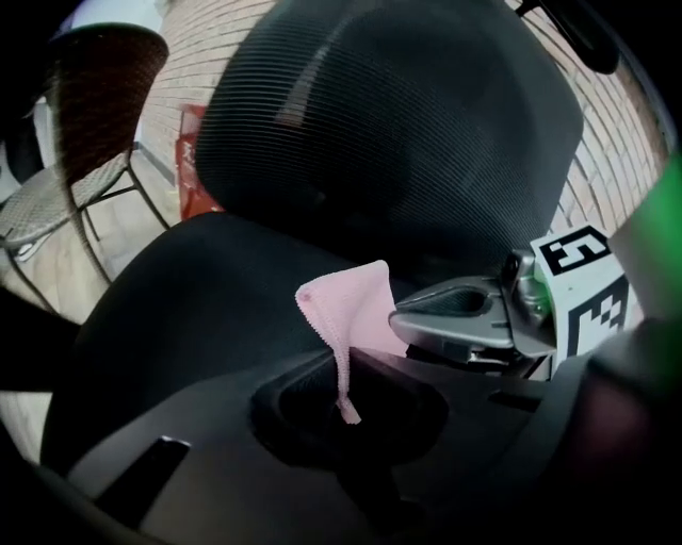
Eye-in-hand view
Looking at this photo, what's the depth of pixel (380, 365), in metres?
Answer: 0.078 m
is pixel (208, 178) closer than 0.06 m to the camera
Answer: nope
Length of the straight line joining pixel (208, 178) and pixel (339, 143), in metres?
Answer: 0.138 m
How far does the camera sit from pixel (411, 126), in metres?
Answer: 0.093 m
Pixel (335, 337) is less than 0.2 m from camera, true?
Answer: yep
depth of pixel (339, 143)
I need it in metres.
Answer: 0.106 m
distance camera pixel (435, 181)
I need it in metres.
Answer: 0.126 m
